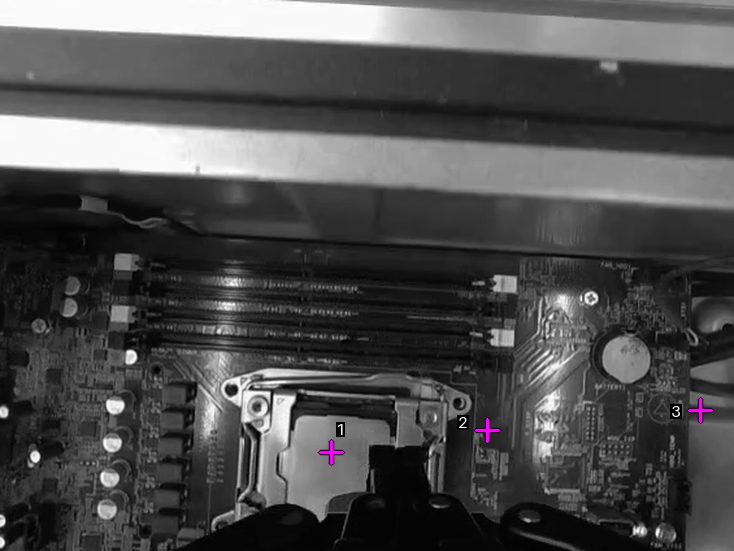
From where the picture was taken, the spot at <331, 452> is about 20 cm away.
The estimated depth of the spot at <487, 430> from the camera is 21 cm.
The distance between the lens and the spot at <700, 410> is 23 cm.
